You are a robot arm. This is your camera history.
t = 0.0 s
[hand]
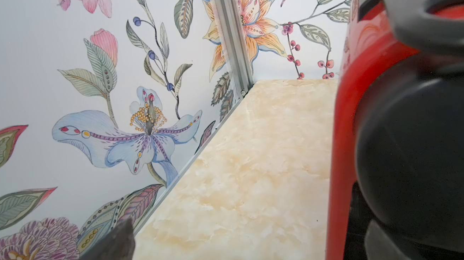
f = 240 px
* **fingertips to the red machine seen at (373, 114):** 64 mm.
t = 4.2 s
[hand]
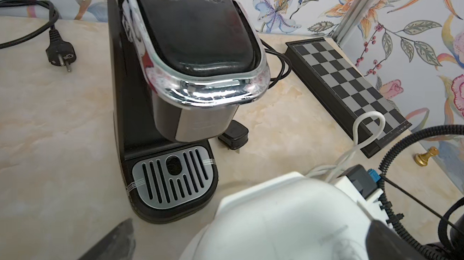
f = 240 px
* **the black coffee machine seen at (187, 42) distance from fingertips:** 118 mm.
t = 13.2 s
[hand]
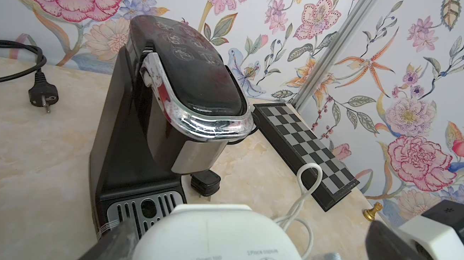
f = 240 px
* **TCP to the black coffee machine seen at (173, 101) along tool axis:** 112 mm.
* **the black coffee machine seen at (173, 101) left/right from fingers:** Left 65 mm.
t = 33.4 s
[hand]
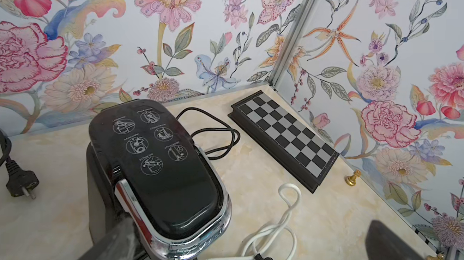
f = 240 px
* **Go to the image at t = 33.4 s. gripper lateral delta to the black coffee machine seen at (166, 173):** Left 91 mm.
